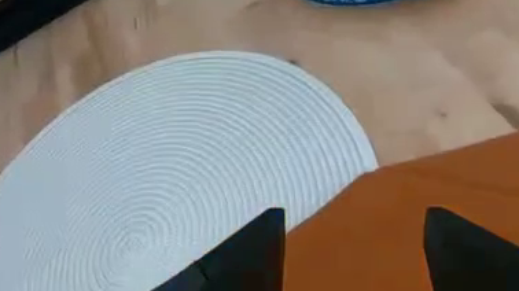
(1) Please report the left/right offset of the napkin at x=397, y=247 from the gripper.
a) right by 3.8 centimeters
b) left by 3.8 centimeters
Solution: a) right by 3.8 centimeters
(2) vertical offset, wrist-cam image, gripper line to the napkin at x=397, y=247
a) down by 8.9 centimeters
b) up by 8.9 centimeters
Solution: a) down by 8.9 centimeters
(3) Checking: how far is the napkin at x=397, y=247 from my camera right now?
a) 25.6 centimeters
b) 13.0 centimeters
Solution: a) 25.6 centimeters
